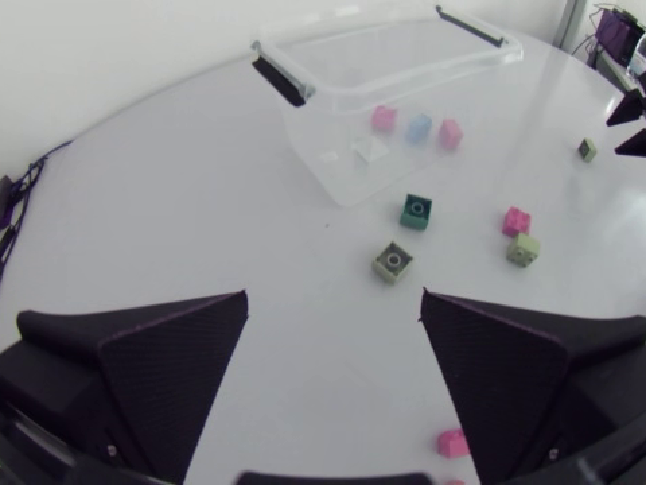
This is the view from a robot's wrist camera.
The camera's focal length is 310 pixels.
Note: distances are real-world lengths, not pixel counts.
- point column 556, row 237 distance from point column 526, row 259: 9 centimetres
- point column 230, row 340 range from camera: 9 centimetres
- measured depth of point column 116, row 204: 39 centimetres
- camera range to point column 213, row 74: 54 centimetres
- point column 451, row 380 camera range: 8 centimetres
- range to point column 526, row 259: 29 centimetres
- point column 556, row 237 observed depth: 32 centimetres
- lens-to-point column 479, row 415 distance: 6 centimetres
